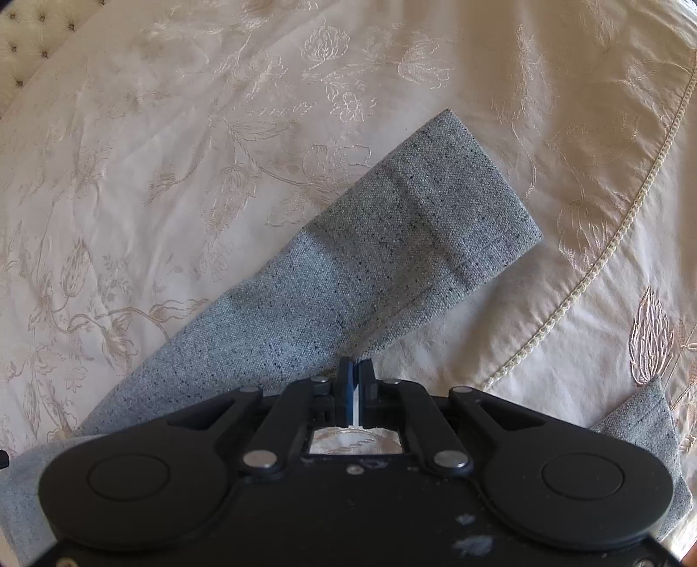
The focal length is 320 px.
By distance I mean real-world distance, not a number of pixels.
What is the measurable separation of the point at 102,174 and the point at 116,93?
203mm

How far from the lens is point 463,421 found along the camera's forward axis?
0.077 metres

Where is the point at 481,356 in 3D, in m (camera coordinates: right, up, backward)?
(0.062, -0.034, -0.152)

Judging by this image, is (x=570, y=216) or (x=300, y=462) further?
(x=570, y=216)

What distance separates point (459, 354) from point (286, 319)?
9.3 centimetres

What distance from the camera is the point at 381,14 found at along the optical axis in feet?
0.745

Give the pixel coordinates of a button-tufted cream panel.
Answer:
(30,38)

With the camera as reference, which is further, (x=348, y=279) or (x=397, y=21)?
(x=397, y=21)

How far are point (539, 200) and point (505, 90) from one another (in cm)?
8.9

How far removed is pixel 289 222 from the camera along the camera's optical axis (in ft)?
0.609

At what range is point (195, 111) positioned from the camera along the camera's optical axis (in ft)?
0.773

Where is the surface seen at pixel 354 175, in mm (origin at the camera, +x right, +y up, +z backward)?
(-2, 68, -189)

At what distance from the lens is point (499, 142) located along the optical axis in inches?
7.01

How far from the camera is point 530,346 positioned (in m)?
0.146

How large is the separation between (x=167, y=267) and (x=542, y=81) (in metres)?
0.298

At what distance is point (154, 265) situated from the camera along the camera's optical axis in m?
0.196

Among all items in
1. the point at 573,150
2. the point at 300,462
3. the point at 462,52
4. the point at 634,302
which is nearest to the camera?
the point at 300,462

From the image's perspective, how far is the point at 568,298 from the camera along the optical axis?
0.479ft
